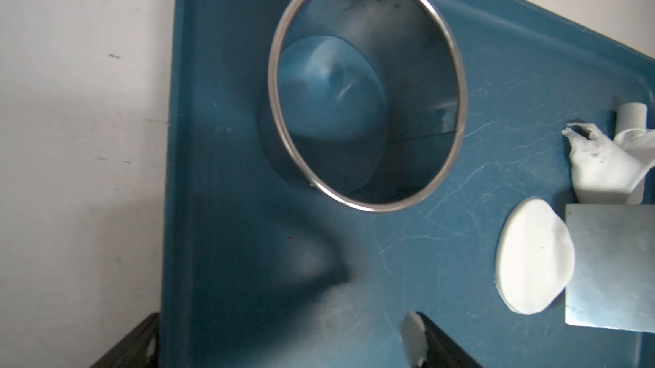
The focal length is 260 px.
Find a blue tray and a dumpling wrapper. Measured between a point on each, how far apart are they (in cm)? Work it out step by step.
Blue tray: at (295, 278), depth ≈ 11.1 cm
Dumpling wrapper: at (535, 253), depth ≈ 16.2 cm
Difference in the image plane ≈ 15.4 cm
Depth difference = 16.2 - 11.1 = 5.1 cm
Straight-line distance = √(difference in the image plane² + depth difference²) = √(15.4² + 5.1²) = 16.2 cm
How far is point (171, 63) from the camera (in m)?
0.09
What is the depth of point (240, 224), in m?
0.10
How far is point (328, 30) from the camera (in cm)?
10.4
